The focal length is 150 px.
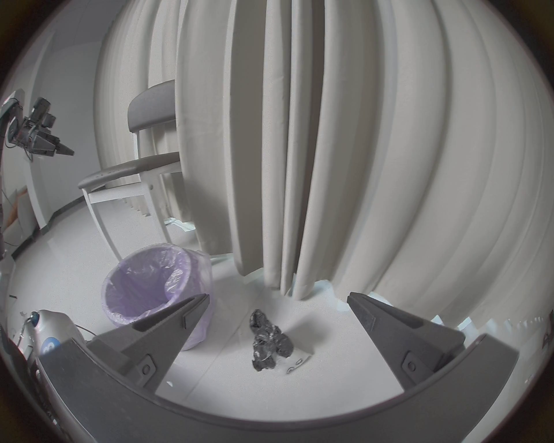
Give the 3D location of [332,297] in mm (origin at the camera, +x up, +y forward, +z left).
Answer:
(-273, 488, -205)

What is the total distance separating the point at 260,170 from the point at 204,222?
0.31 metres

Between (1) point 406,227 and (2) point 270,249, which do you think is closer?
(1) point 406,227

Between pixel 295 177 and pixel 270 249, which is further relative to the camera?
pixel 270 249

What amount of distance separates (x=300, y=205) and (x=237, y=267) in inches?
13.94

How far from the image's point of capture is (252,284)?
0.53 meters

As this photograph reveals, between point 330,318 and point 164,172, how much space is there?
2.440 feet

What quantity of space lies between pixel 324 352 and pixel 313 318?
117 mm

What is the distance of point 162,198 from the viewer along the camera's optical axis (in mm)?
800

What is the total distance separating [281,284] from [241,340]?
0.689 ft

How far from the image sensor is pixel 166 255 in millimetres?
335

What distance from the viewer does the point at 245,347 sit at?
0.34 meters

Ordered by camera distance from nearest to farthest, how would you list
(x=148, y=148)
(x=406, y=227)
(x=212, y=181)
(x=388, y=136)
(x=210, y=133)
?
1. (x=388, y=136)
2. (x=406, y=227)
3. (x=210, y=133)
4. (x=212, y=181)
5. (x=148, y=148)

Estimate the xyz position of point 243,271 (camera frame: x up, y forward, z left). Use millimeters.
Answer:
(-178, 517, 117)

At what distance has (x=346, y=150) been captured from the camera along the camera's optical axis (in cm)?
24.1

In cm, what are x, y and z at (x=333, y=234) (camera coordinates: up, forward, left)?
(-3.1, 39.3, -15.7)

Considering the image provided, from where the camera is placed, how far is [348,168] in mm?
272

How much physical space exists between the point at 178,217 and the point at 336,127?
95.0cm

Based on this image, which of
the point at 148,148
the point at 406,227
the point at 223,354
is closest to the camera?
the point at 406,227

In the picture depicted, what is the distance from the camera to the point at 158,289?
31.2 centimetres

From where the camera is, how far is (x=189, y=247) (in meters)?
0.68

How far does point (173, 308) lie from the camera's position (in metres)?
0.06

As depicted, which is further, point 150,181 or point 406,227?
point 150,181
